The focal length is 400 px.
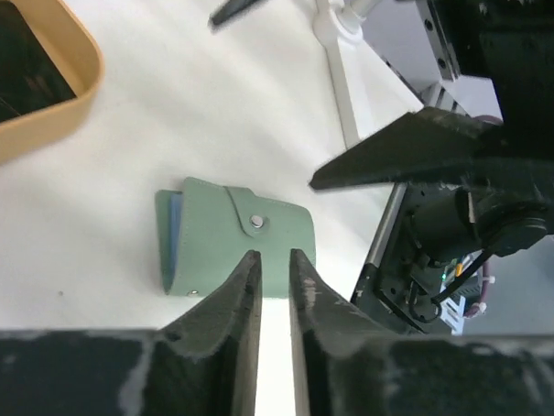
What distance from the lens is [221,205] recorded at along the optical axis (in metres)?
0.268

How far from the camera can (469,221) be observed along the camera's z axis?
34.8 cm

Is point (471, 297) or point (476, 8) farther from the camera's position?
point (471, 297)

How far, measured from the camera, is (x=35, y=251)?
217mm

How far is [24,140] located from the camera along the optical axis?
0.709 ft

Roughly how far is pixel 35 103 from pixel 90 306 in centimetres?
11.9

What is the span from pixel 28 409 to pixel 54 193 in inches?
9.24

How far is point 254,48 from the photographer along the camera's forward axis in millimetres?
391

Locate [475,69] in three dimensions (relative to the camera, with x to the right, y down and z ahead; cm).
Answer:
(9.4, -6.6, 18.6)

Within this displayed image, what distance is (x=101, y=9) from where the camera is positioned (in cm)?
30.6

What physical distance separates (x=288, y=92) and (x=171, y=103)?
5.19 inches

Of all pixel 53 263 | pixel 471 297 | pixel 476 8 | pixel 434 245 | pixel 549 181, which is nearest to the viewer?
pixel 549 181

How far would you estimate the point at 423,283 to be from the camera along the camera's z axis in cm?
37.3

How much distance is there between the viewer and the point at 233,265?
0.257m

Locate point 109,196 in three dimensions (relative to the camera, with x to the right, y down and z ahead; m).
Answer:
(-0.107, -0.007, 0.252)

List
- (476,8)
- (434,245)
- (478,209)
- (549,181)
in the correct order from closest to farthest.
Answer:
(549,181)
(476,8)
(478,209)
(434,245)

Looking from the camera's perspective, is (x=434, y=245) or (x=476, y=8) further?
(x=434, y=245)

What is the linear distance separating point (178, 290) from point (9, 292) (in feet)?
0.282

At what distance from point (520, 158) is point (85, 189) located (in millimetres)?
232

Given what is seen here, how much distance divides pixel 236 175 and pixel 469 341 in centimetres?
29.0

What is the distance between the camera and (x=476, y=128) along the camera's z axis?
0.551 ft

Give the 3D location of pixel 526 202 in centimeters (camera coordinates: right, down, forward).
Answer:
(18.8, -0.4, 29.4)

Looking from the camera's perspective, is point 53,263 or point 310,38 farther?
point 310,38
